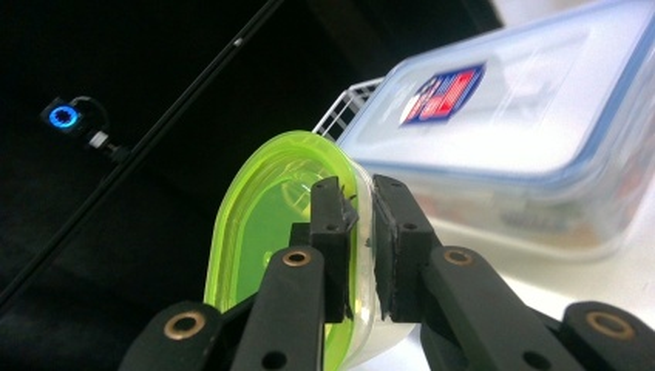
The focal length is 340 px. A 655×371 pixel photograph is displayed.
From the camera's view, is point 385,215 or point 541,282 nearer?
point 385,215

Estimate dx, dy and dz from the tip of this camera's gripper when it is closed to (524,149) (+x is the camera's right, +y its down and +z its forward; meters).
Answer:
(0.078, -0.022, 0.035)

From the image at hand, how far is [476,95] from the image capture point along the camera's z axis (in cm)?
19.2

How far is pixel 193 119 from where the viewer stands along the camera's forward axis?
1.120 metres

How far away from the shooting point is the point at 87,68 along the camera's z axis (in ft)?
3.121

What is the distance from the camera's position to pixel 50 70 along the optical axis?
0.911m

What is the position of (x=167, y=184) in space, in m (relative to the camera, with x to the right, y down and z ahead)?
(-0.532, -0.001, 1.119)

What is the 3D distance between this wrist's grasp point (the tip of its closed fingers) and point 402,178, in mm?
99

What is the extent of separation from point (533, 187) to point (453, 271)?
9.6cm

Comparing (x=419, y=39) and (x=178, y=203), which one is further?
(x=419, y=39)

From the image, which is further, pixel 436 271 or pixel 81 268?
pixel 81 268

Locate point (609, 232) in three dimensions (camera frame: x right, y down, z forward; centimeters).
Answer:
(12.9, 2.2, 15.2)

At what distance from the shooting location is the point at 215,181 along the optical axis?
120.2 centimetres

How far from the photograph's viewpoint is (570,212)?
141 millimetres

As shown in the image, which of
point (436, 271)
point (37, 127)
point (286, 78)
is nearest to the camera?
point (436, 271)

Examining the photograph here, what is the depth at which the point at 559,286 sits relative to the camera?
165 mm

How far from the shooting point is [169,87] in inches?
41.78

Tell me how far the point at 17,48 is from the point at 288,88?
78.0 centimetres

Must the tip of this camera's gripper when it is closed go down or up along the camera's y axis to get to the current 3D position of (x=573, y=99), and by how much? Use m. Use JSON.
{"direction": "up", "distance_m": 0.044}

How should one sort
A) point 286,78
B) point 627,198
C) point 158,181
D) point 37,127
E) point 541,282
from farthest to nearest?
point 286,78 → point 158,181 → point 37,127 → point 541,282 → point 627,198

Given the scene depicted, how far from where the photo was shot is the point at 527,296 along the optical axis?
0.564 feet

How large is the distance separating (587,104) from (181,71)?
1144mm

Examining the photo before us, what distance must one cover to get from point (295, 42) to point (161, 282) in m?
0.993

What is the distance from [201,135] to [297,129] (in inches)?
14.60

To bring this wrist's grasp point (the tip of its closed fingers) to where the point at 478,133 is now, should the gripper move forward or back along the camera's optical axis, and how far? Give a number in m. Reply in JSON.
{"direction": "forward", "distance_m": 0.060}

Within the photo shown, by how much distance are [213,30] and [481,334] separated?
4.086ft

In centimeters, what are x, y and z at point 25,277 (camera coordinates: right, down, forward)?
(-83.8, 25.7, 92.8)
